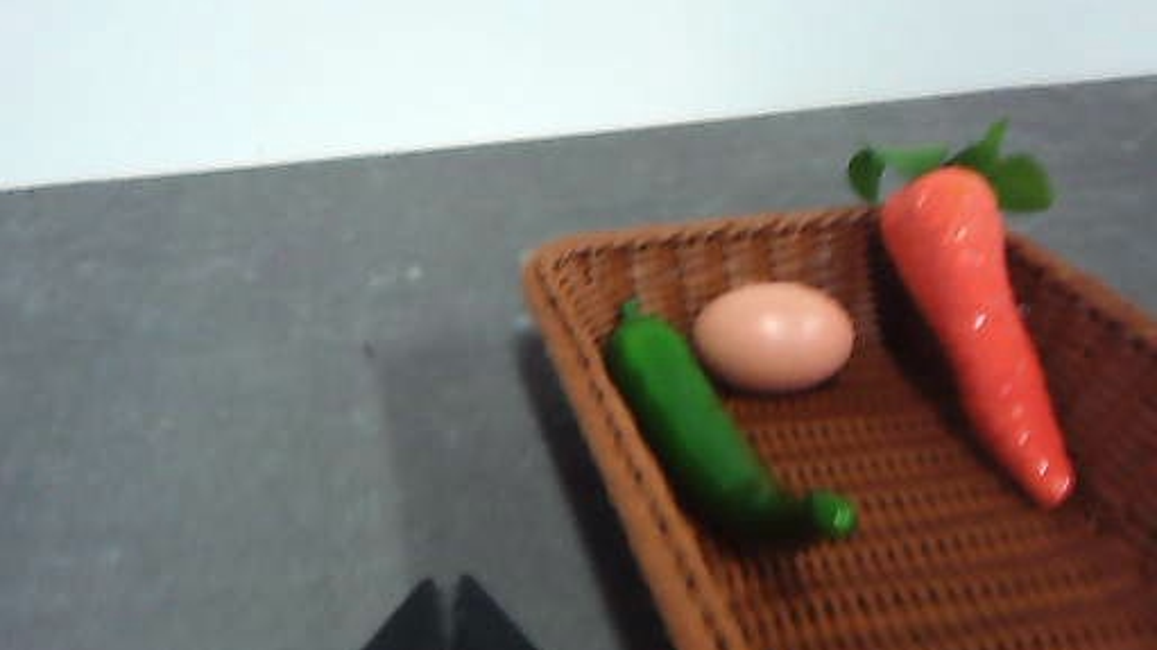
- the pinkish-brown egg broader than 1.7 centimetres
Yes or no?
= Yes.
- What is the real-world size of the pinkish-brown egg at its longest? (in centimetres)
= 5.8
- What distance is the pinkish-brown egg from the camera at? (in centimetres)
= 38.5
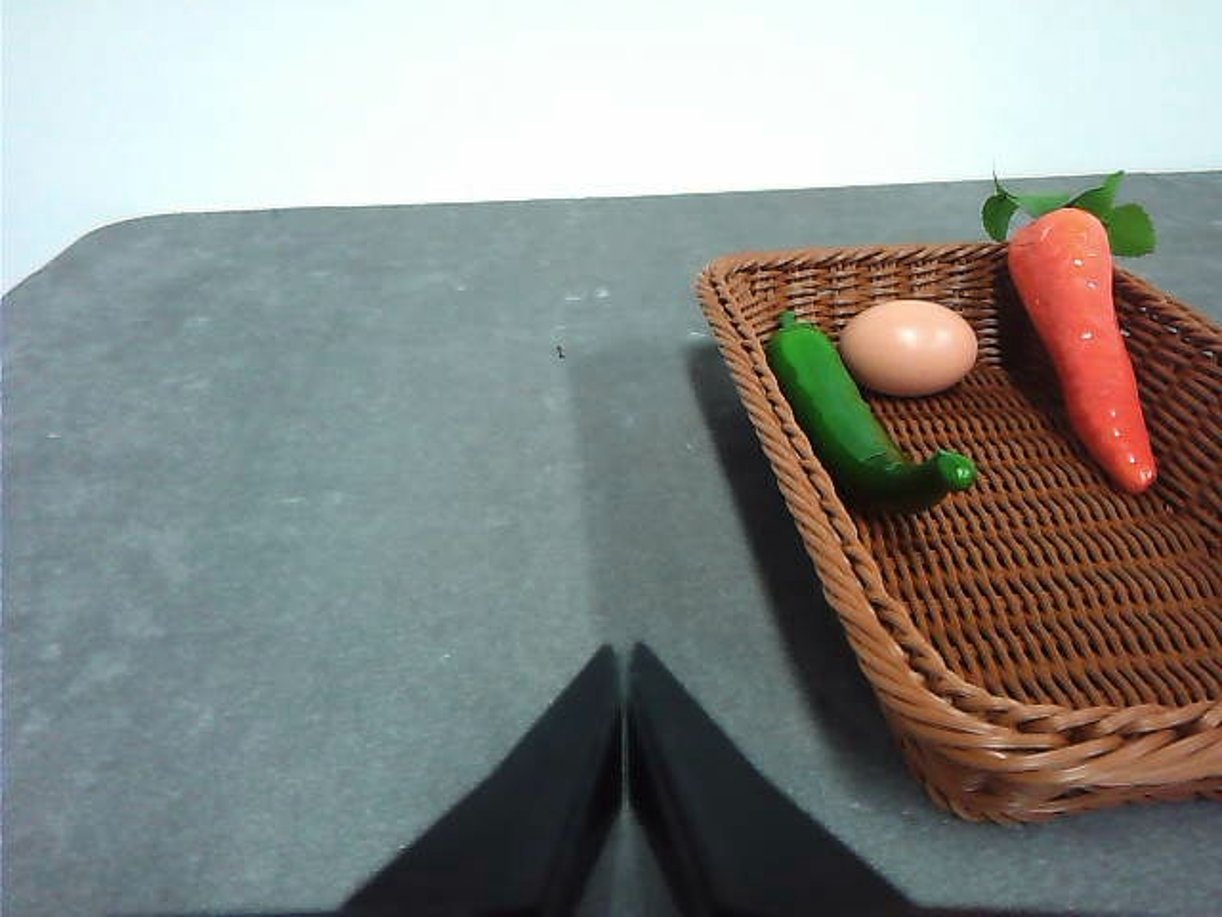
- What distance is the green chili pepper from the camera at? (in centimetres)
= 30.8
